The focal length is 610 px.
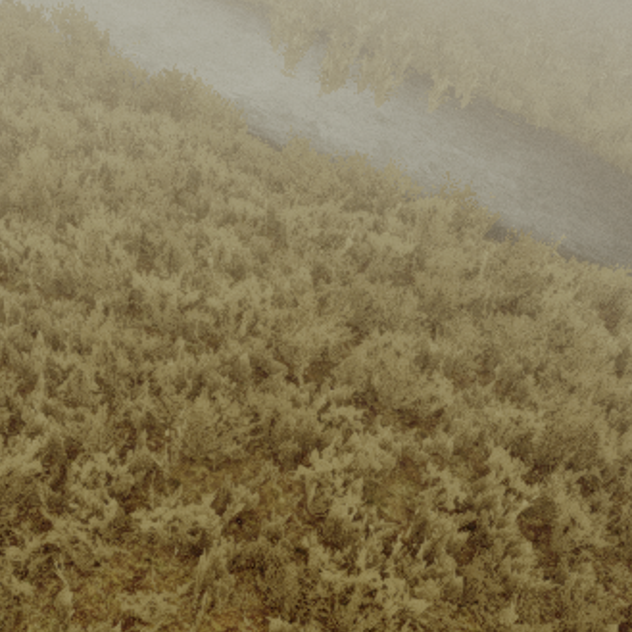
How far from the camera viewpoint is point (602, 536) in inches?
192

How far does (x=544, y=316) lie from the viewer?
677 cm

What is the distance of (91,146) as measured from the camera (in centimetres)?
767

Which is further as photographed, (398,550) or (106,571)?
(398,550)

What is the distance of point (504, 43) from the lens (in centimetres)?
1630

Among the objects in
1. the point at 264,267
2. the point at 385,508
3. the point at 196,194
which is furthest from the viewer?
the point at 196,194

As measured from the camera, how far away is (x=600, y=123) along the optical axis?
40.4 ft

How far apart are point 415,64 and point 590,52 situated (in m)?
6.03

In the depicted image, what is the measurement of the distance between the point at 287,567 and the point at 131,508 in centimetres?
129

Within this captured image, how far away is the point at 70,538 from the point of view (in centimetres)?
358

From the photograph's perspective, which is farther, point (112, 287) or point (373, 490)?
point (112, 287)

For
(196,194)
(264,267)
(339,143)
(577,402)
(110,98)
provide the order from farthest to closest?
(339,143) > (110,98) > (196,194) > (264,267) > (577,402)

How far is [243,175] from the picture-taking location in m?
7.62

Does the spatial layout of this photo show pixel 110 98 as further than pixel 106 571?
Yes

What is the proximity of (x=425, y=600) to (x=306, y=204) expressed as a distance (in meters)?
4.95

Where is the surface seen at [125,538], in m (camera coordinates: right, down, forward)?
(-1.29, 1.52, 4.06)

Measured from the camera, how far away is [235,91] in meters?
10.6

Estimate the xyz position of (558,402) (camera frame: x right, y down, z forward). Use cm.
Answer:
(215, 79, 545)

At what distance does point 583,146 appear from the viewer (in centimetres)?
1245

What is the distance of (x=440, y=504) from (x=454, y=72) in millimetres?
11008

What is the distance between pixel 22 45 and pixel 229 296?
5613 mm

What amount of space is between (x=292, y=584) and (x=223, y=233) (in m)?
3.64

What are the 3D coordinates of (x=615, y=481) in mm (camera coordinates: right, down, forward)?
(2685, 1497, 5449)
